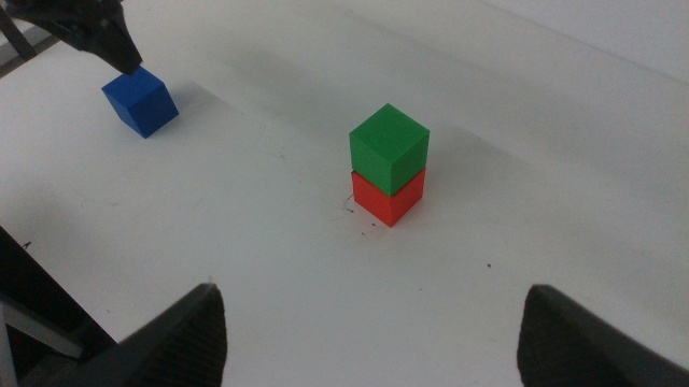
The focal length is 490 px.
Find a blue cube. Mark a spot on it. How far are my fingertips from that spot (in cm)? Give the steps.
Where the fingertips would meet: pixel (367, 327), depth ≈ 11.9 cm
Blue cube: pixel (141, 102), depth ≈ 54.7 cm
Ahead = object depth − fingertip depth = 54.7 − 11.9 = 42.8 cm
Right of the fingertips ≈ -22.6 cm
Down from the fingertips ≈ -13.7 cm
Distance = √(ahead² + right² + down²) = √(42.8² + (-22.6)² + (-13.7)²) = 50.3 cm
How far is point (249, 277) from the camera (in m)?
0.461
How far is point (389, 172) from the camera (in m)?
0.412
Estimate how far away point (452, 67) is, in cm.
62.3
